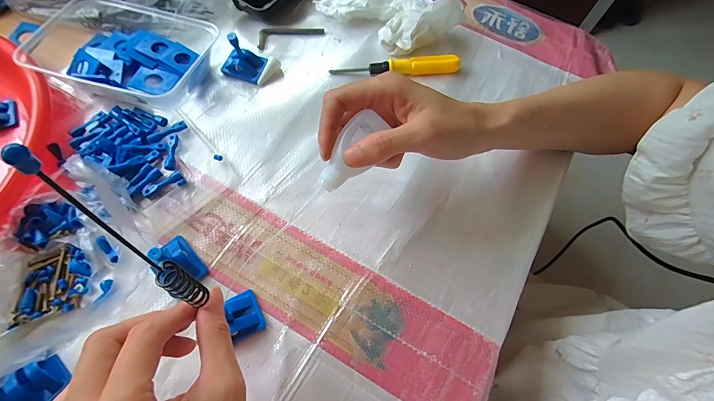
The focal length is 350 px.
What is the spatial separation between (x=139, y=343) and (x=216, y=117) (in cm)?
25.0

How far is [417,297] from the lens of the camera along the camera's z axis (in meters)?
0.29

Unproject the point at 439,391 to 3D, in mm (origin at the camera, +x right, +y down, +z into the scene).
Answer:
(63, 146, 266)

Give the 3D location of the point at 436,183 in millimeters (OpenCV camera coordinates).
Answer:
(78, -17, 342)

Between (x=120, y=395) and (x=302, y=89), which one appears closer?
(x=120, y=395)

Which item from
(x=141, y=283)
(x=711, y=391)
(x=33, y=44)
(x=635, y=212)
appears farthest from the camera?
(x=33, y=44)

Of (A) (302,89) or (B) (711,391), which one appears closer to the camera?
(B) (711,391)

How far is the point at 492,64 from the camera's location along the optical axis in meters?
0.41

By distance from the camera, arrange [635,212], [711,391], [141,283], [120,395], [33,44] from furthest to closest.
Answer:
1. [33,44]
2. [635,212]
3. [141,283]
4. [711,391]
5. [120,395]

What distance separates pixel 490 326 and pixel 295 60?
0.34 meters

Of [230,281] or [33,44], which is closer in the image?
[230,281]

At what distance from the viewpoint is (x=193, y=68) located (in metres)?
0.37

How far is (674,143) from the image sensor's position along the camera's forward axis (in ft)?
0.90

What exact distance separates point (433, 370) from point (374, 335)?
0.170 ft

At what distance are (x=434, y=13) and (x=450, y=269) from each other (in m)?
0.29

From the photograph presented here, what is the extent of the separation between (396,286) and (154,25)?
0.39 m

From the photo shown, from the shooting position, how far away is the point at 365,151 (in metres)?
0.23

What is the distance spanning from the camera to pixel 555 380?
342 mm

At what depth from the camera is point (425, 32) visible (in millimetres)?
399

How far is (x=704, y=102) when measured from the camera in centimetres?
27.3

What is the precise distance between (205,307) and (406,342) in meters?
0.16

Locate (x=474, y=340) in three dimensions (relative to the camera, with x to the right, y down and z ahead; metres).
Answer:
(0.095, 0.113, 0.281)

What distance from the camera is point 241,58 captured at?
37.5 centimetres
